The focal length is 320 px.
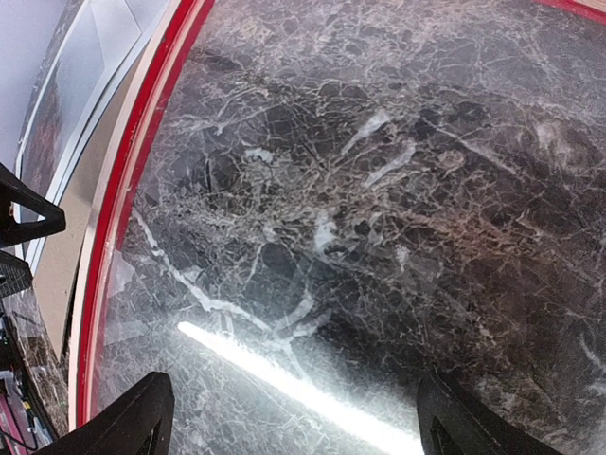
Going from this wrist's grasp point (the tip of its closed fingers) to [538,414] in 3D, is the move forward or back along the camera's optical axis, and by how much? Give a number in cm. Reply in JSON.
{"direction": "back", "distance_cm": 1.9}

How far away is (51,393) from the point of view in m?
0.300

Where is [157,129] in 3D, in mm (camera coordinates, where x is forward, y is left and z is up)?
(181, 84, 61)

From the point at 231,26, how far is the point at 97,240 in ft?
0.513

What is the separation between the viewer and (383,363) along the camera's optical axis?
0.346 ft

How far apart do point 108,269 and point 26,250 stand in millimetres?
289

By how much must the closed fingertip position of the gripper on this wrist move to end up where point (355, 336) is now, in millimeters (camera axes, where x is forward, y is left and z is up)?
(18, -22, 13)

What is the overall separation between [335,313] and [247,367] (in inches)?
2.03

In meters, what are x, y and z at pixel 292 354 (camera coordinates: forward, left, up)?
(0.124, 0.001, -0.051)

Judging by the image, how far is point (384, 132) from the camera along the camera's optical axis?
0.111 m

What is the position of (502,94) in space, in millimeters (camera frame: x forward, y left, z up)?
(88, -71, 46)

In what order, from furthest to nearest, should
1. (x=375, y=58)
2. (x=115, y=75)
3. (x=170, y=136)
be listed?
(x=115, y=75) → (x=170, y=136) → (x=375, y=58)

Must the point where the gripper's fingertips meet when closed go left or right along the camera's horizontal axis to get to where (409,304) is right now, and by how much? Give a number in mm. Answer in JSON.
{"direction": "right", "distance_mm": 38}

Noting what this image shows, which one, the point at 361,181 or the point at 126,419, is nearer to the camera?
the point at 126,419

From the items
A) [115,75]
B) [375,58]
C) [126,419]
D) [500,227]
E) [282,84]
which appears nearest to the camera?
[126,419]

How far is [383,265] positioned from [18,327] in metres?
0.609

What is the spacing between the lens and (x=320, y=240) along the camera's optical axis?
0.399 ft

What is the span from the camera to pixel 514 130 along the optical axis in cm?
8.6

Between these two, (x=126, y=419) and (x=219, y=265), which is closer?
(x=126, y=419)

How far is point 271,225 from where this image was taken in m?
0.133

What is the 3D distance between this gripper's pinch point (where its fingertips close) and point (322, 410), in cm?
3.2

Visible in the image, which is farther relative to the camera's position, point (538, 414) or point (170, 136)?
point (170, 136)

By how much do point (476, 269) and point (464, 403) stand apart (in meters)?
0.043

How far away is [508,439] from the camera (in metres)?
0.050

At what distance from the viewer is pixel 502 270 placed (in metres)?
0.087

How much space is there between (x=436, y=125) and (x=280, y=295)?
87mm

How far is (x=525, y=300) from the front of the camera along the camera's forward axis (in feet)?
0.271
